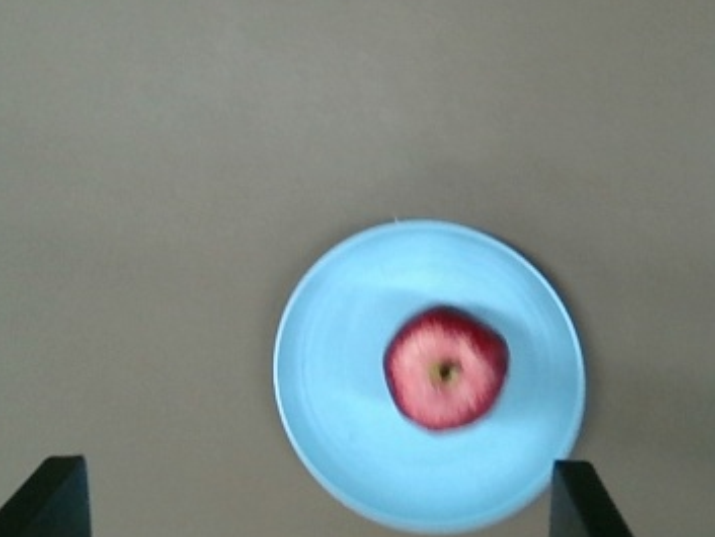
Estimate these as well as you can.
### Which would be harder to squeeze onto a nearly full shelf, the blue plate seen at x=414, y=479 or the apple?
the blue plate

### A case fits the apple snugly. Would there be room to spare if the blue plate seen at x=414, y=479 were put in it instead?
no

